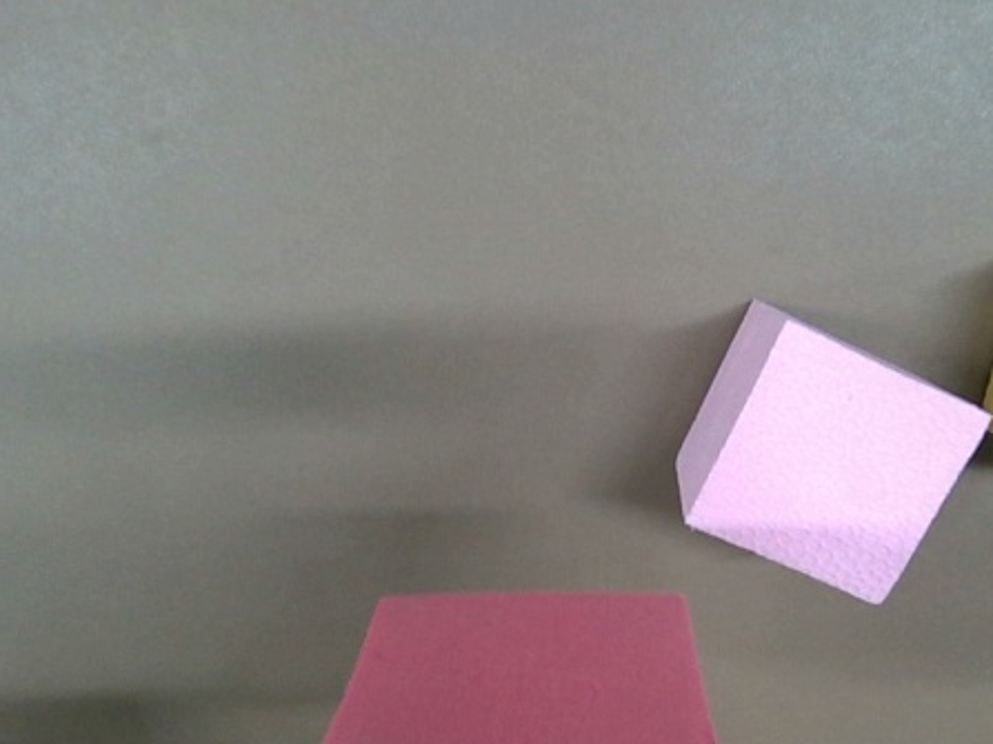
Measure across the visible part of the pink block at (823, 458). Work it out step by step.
True size ≈ 5.9 cm
Edge pixels: (774, 561), (872, 359)
Size in pixels = √((872 - 774)² + (561 - 359)²) = 225 px
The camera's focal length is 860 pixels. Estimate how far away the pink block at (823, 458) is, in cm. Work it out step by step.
Distance from the camera = focal length · true size / size in pixels = 860 · 5.9 / 225 = 22.6 cm
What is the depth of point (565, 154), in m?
0.266
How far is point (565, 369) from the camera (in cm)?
28.4
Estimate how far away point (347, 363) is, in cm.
28.7
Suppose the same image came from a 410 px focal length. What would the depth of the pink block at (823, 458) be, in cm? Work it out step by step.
Distance from the camera = focal length · true size / size in pixels = 410 · 5.9 / 225 = 10.8 cm
